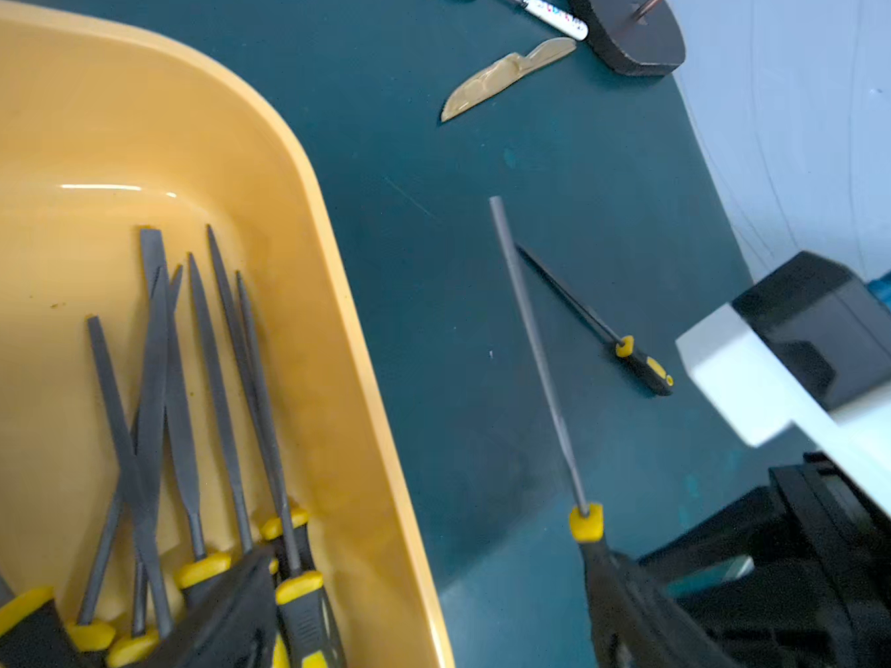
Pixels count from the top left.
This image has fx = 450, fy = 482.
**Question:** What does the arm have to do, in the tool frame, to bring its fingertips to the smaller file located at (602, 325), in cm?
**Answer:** Right 12.1cm / down 6.0cm / forward 23.5cm.

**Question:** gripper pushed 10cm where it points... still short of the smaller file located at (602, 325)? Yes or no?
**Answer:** Yes.

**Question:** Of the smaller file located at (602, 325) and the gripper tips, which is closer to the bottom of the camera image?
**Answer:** The gripper tips.

